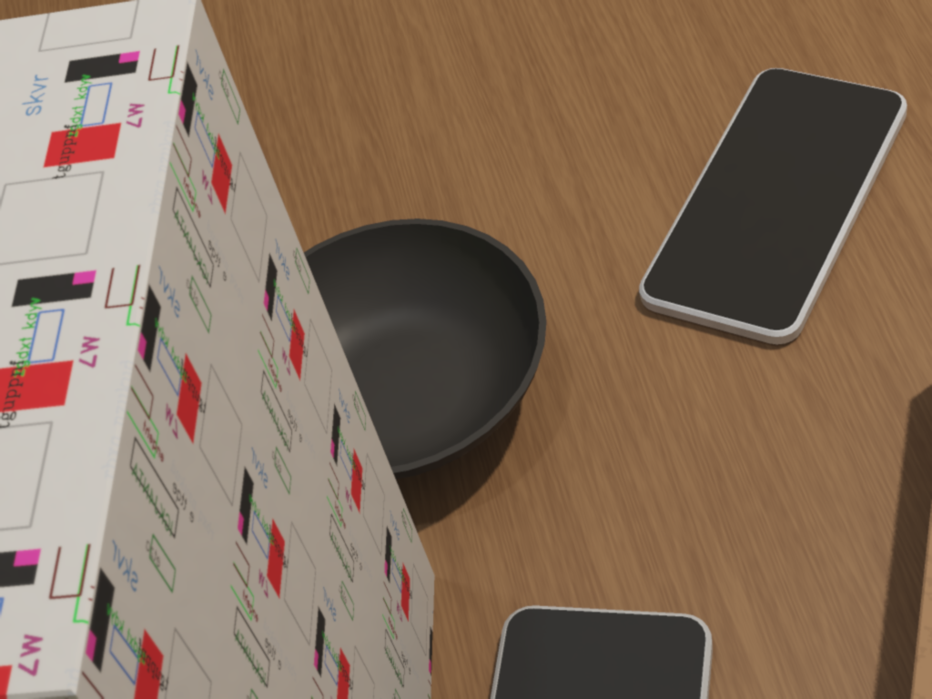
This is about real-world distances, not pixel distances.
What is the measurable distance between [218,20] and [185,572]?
0.565 meters

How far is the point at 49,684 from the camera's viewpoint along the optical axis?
0.307m

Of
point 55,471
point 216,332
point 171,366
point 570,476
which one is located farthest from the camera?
point 570,476

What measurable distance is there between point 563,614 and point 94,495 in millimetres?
315

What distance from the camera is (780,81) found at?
2.515ft

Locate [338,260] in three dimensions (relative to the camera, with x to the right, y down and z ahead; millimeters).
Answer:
(-55, -38, 725)

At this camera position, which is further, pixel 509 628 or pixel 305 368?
pixel 509 628

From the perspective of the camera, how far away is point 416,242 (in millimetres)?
723

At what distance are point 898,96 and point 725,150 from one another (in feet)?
0.264

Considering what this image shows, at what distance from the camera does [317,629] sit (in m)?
0.473

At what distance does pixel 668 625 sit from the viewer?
609 mm

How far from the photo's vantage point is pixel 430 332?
0.720 meters

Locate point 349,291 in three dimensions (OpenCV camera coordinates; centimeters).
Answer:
(-5.1, -2.5, 72.9)

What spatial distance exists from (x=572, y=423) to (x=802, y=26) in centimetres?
24.5

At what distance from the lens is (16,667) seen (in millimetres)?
311

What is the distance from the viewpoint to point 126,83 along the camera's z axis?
1.338 ft

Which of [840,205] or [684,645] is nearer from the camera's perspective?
[684,645]
